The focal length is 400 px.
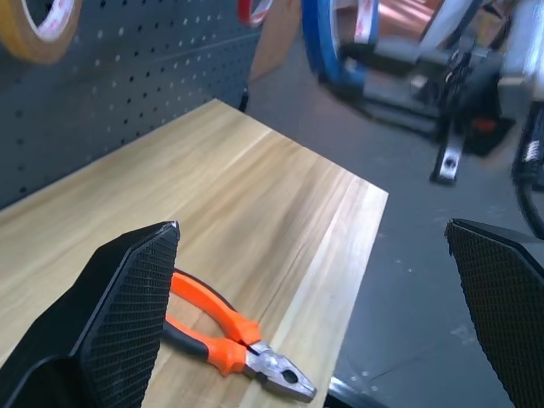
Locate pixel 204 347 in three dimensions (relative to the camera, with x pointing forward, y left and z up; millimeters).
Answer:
(274, 46, -99)

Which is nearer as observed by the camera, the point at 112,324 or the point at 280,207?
the point at 112,324

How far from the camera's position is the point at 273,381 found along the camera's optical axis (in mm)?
271

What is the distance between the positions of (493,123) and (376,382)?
987 millimetres

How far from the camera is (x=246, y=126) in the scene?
554mm

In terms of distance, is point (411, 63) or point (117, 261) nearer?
point (117, 261)

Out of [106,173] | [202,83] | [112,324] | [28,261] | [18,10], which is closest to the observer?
[112,324]

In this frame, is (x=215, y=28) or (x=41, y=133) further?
(x=215, y=28)

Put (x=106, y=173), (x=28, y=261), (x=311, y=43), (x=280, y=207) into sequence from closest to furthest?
1. (x=311, y=43)
2. (x=28, y=261)
3. (x=106, y=173)
4. (x=280, y=207)

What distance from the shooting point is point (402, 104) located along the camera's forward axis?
0.817ft

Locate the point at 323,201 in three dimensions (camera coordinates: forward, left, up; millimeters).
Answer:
(479, -63, 3)

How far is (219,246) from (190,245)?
1.06 inches

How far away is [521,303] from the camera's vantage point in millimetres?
71

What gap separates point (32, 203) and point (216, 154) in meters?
0.21

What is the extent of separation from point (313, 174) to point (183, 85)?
0.20 meters

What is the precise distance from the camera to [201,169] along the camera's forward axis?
443 mm

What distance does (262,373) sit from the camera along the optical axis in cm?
27.4

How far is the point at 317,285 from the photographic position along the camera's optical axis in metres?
0.37

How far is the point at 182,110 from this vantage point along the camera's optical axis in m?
0.51

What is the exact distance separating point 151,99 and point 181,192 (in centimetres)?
11.2

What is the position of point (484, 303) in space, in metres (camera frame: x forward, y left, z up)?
(0.085, -0.046, -0.022)

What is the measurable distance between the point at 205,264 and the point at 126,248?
271 millimetres

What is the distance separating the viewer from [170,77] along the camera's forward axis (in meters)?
0.44
